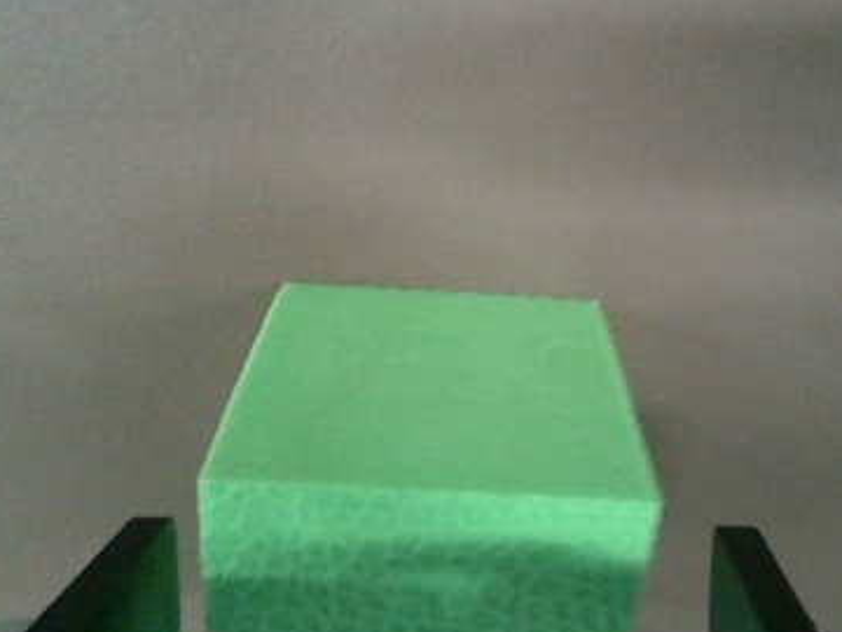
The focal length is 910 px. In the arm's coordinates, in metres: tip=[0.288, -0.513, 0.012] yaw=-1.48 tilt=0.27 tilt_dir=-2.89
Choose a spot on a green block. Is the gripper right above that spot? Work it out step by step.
Green block: at (431, 504)
Going straight down, the gripper lands at: (446, 570)
Offset right in the picture ≈ 0.001 m
Offset up in the picture ≈ 0.042 m
Picture right, in the arm's axes = (cos(yaw), sin(yaw)) = (cos(-1.48), sin(-1.48)) = (0.091, -0.996)
Picture up, in the arm's axes = (-sin(yaw), cos(yaw)) = (0.996, 0.091)
Move = offset right · picture right + offset up · picture up = 0.001 · (0.091, -0.996) + 0.042 · (0.996, 0.091) = (0.042, 0.003) m
Target = tip + move = (0.288, -0.513) + (0.042, 0.003) = (0.330, -0.510) m
Distance to move = √(0.042² + 0.003²) = 0.042 m
Lined up (within 0.02 m)? 0.042 ≥ 0.02, so no
